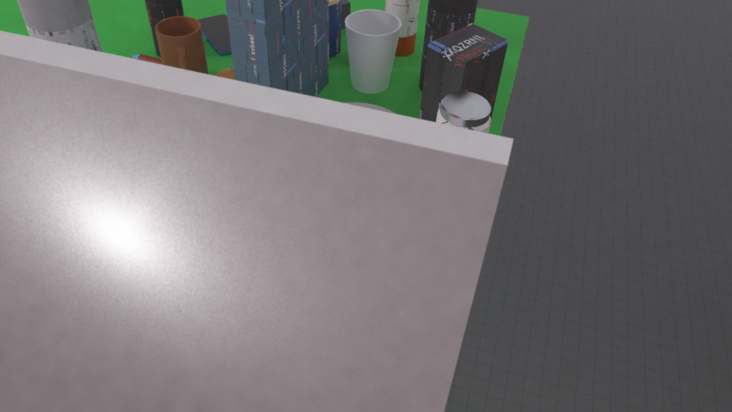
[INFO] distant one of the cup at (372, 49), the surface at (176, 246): the cup at (372, 49)
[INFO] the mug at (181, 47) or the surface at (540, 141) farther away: the surface at (540, 141)
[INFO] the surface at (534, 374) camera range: 1687 mm
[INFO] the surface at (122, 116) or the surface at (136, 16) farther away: the surface at (136, 16)
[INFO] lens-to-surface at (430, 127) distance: 280 mm
